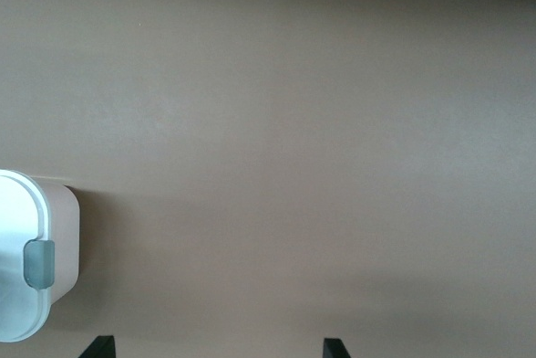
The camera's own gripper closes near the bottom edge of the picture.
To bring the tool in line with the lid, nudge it left.
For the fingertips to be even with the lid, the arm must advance 30.0 cm.
